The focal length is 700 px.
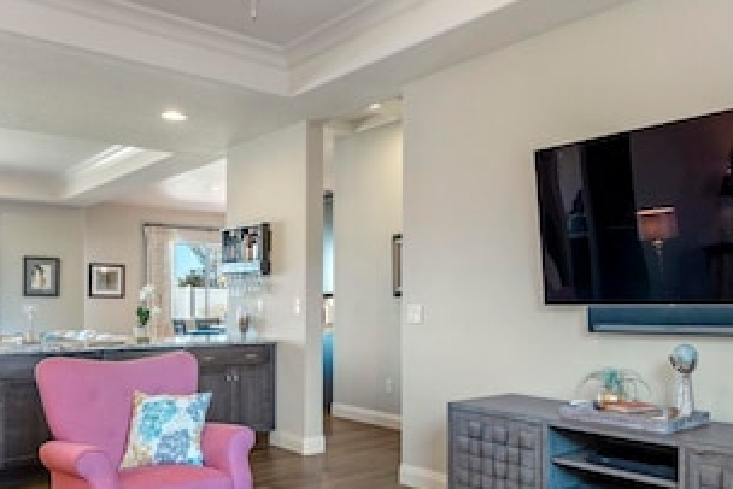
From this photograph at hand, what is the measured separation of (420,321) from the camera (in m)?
4.32

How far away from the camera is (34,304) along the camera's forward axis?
9767mm

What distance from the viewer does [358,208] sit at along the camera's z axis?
6.92 meters

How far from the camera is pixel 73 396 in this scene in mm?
3219

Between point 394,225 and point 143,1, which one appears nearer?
point 143,1

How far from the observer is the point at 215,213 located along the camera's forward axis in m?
11.3

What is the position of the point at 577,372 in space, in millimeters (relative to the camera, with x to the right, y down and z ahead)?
(1056, 638, 3350)

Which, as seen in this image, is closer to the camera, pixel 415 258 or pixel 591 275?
pixel 591 275

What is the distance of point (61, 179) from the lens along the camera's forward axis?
31.0ft

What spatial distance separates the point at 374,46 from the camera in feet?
13.4

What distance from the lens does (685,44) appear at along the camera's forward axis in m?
3.02

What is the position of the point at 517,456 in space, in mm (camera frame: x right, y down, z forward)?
(685, 958, 3029)

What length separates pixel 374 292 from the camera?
22.1ft

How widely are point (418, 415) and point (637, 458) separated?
169cm

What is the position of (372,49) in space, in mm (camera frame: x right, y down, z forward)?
(54, -1100, 4099)

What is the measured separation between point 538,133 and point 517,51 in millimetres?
485

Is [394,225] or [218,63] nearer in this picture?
[218,63]

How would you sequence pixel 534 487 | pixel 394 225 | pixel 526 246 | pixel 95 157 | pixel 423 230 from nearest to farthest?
pixel 534 487, pixel 526 246, pixel 423 230, pixel 394 225, pixel 95 157

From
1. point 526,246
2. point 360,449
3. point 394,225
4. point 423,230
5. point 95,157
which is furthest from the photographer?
point 95,157

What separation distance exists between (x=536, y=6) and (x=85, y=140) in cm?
490

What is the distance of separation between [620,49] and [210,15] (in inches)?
89.5

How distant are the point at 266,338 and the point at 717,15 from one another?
4.10m

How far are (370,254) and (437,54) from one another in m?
3.10
